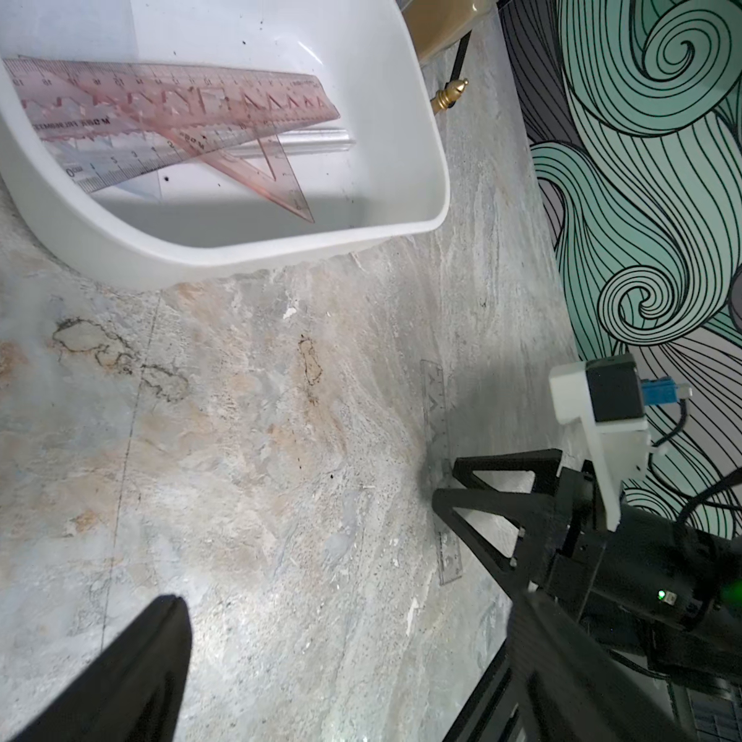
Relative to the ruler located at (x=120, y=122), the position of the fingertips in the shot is lower.
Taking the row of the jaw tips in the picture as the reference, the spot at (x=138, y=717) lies below it.
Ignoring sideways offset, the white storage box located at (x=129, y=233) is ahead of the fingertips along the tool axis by 6.6 cm.
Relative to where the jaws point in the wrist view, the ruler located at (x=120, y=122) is 10.0 cm up.
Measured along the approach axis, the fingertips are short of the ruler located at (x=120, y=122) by 15.0 cm.
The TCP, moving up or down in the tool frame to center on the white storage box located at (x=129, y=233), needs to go 6.8 cm up.
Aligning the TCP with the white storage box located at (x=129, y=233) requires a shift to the left.
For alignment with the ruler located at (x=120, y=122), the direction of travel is left.
